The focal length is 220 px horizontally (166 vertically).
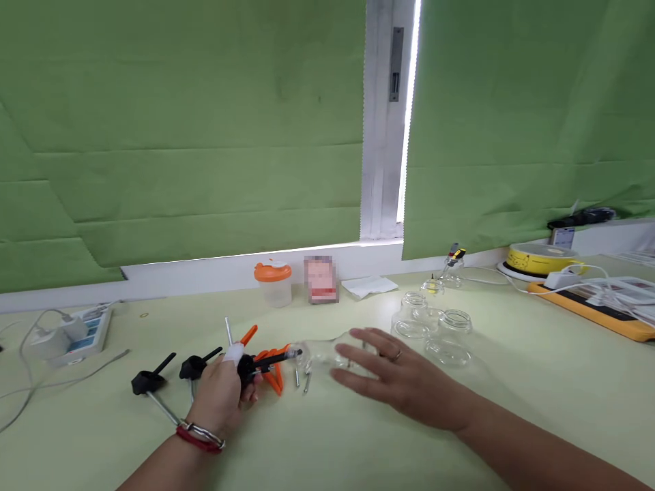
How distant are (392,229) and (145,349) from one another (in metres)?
0.77

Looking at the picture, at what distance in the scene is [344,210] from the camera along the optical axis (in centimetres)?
59.6

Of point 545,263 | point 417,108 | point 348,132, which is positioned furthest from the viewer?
point 545,263

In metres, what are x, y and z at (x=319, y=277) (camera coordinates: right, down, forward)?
(-0.024, 0.120, 0.610)

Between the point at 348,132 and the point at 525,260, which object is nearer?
the point at 348,132

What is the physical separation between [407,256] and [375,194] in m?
0.28

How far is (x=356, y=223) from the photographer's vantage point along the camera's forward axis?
62.4cm

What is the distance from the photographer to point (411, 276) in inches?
28.19

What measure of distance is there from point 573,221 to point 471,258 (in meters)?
0.41

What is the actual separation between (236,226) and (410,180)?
1.656 feet

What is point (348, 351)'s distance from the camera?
0.24 meters

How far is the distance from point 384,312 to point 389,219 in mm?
391

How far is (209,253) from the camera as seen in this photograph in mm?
590

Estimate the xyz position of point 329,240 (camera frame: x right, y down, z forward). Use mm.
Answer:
(5, -21, 636)

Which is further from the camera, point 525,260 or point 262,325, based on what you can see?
point 525,260

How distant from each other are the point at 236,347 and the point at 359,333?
7.41 inches

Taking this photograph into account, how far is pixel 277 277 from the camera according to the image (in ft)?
1.76

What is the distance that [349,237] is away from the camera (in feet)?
2.11

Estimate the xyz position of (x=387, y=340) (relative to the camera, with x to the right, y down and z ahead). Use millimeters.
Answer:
(68, 143, 249)

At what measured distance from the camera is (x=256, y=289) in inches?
22.60

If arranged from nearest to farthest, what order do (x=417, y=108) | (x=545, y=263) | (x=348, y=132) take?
(x=348, y=132) → (x=417, y=108) → (x=545, y=263)

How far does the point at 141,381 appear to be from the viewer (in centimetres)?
33.7
